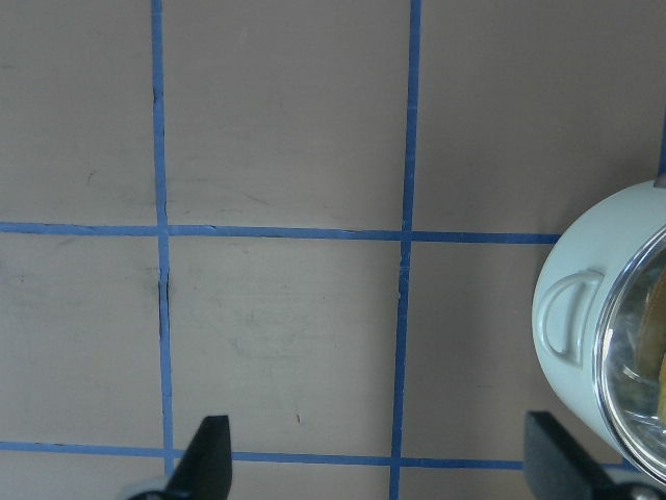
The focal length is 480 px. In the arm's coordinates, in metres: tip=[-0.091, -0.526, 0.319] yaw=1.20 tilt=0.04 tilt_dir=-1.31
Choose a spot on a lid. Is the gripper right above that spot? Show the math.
Lid: at (630, 313)
Where the gripper would land: (359, 267)
Offset right in the image: about 0.193 m
Offset up in the image: about -0.013 m
Image right, in the arm's axes = (cos(yaw), sin(yaw)) = (cos(1.20), sin(1.20)) = (0.362, 0.932)
Image up, in the arm's axes = (-sin(yaw), cos(yaw)) = (-0.932, 0.362)
Move = offset right * image right + offset up * image up = 0.193 * (0.362, 0.932) + (-0.013) * (-0.932, 0.362) = (0.082, 0.175) m
Target = tip + move = (-0.091, -0.526) + (0.082, 0.175) = (-0.009, -0.351) m
Distance to move = sqrt(0.082^2 + 0.175^2) = 0.193 m
Lined up (within 0.02 m)? 0.193 >= 0.02, so no
